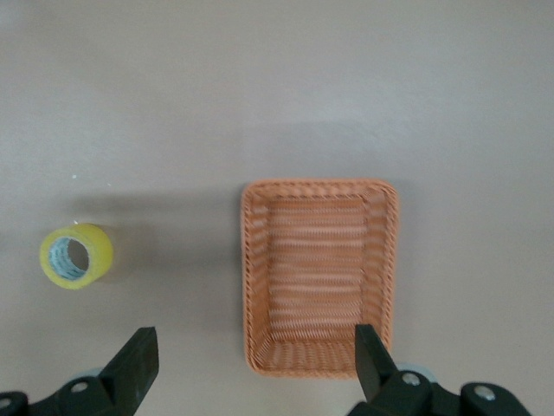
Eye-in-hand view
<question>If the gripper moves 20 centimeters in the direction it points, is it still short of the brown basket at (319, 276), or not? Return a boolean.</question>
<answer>true</answer>
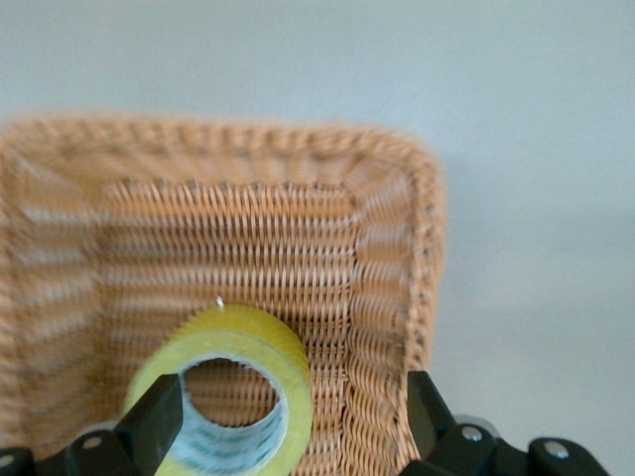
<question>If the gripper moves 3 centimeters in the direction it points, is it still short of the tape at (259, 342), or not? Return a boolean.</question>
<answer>true</answer>
